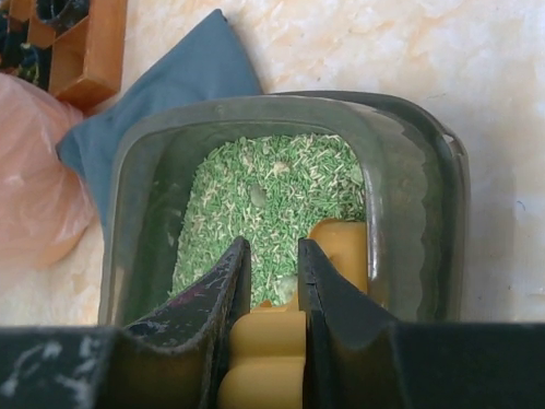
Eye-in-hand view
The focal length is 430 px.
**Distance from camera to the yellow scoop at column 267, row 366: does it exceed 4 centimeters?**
Yes.

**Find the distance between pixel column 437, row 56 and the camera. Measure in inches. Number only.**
11.7

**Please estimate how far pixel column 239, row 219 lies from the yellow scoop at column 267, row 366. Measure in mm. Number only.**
259

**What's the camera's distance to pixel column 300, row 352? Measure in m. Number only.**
0.085

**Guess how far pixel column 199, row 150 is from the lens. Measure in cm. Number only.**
37.3

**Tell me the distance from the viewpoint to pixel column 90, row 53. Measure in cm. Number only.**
51.6

